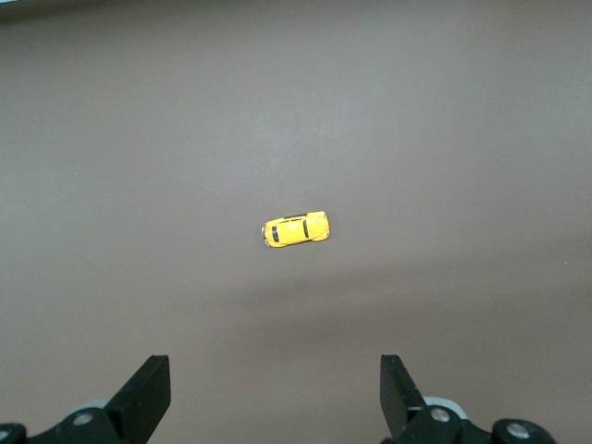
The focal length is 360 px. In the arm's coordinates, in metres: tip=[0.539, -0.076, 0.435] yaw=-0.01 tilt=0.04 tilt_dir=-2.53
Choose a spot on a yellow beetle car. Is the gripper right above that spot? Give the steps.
Yellow beetle car: at (309, 227)
Spot straight below the gripper: (302, 235)
Offset right in the picture ≈ 0.012 m
Offset up in the picture ≈ 0.012 m
Picture right, in the arm's axes = (cos(yaw), sin(yaw)) = (cos(-0.01), sin(-0.01)) = (1.000, -0.010)
Picture up, in the arm's axes = (-sin(yaw), cos(yaw)) = (0.010, 1.000)
Move = offset right · picture right + offset up · picture up = 0.012 · (1.000, -0.010) + 0.012 · (0.010, 1.000) = (0.012, 0.012) m
Goal = tip + move = (0.539, -0.076) + (0.012, 0.012) = (0.551, -0.064) m
Length of the move = √(0.012² + 0.012²) = 0.017 m
Lined up (within 0.02 m)? 0.017 < 0.02, so yes
